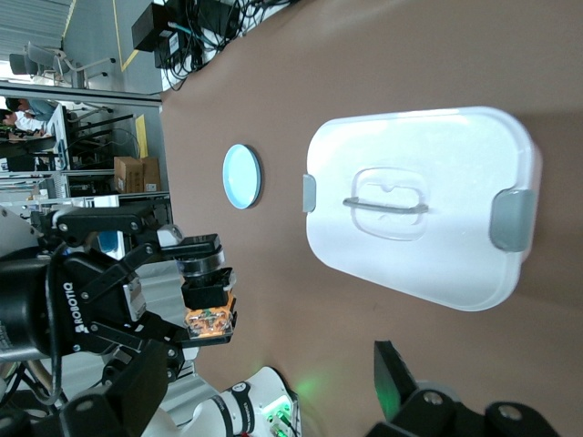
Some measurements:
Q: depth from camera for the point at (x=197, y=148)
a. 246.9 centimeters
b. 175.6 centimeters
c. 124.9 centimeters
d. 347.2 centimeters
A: c. 124.9 centimeters
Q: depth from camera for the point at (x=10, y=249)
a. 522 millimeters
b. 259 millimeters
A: b. 259 millimeters
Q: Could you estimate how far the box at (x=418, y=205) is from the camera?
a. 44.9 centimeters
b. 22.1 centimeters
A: a. 44.9 centimeters
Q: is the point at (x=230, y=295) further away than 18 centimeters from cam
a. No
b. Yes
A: b. Yes
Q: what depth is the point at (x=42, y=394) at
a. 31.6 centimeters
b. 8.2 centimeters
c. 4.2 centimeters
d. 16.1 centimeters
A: a. 31.6 centimeters
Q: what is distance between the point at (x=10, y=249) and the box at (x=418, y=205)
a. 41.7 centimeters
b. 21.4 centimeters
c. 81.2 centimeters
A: a. 41.7 centimeters
